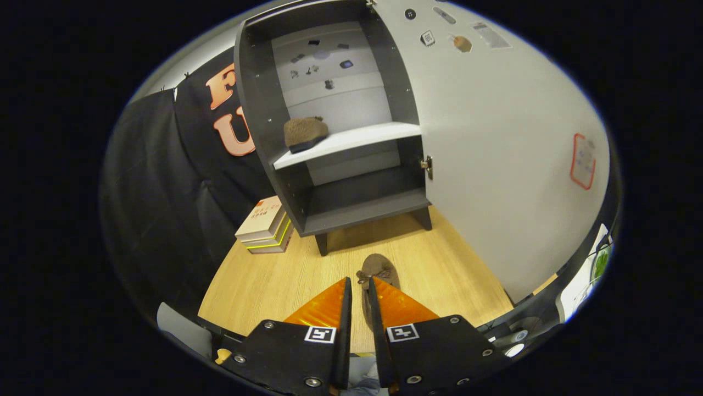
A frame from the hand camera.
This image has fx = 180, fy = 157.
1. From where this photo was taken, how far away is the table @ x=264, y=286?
40.9cm
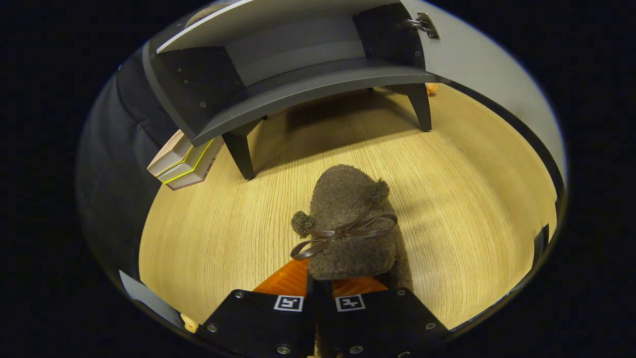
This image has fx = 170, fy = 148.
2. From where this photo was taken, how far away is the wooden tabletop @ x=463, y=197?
14.1cm
